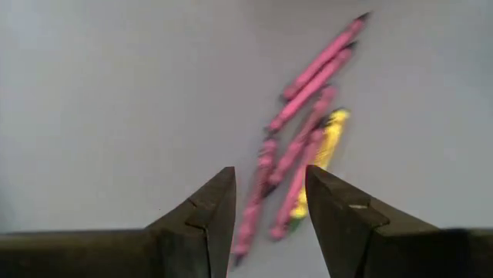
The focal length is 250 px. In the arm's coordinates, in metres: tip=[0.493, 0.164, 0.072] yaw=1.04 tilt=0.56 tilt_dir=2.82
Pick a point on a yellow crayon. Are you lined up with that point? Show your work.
Yellow crayon: pixel (340, 115)
Where the gripper would land: (273, 182)
Error right in the picture ≈ 0.047 m
Error up in the picture ≈ 0.046 m
Picture right, in the arm's axes = (cos(yaw), sin(yaw)) = (cos(1.04), sin(1.04)) = (0.506, 0.862)
Picture up, in the arm's axes = (-sin(yaw), cos(yaw)) = (-0.862, 0.506)
Move = error right × picture right + error up × picture up = 0.047 × (0.506, 0.862) + 0.046 × (-0.862, 0.506) = (-0.016, 0.064) m
New position = tip + move = (0.493, 0.164) + (-0.016, 0.064) = (0.477, 0.228) m
Length of the move = √((-0.016)² + 0.064²) = 0.066 m
Lined up (within 0.02 m)? 0.066 ≥ 0.02, so no
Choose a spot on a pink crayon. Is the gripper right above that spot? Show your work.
Pink crayon: pixel (344, 54)
Where the gripper would land: (273, 182)
Error right in the picture ≈ 0.053 m
Error up in the picture ≈ 0.091 m
Picture right, in the arm's axes = (cos(yaw), sin(yaw)) = (cos(1.04), sin(1.04)) = (0.506, 0.862)
Picture up, in the arm's axes = (-sin(yaw), cos(yaw)) = (-0.862, 0.506)
Move = error right × picture right + error up × picture up = 0.053 × (0.506, 0.862) + 0.091 × (-0.862, 0.506) = (-0.052, 0.092) m
New position = tip + move = (0.493, 0.164) + (-0.052, 0.092) = (0.441, 0.256) m
Length of the move = √((-0.052)² + 0.092²) = 0.106 m
Lined up (within 0.02 m)? 0.106 ≥ 0.02, so no
